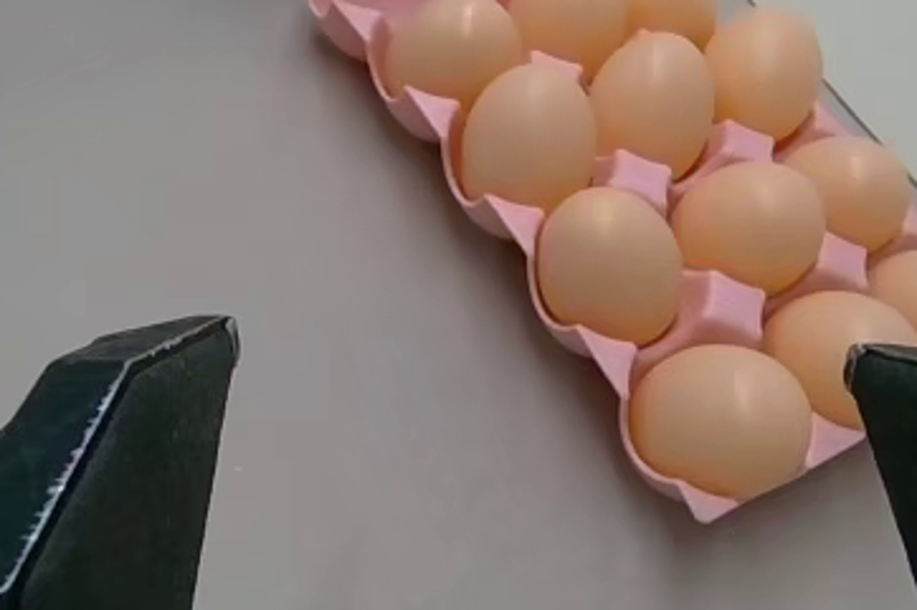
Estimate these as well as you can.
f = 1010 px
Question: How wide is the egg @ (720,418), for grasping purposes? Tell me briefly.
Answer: It measures about 42 mm.

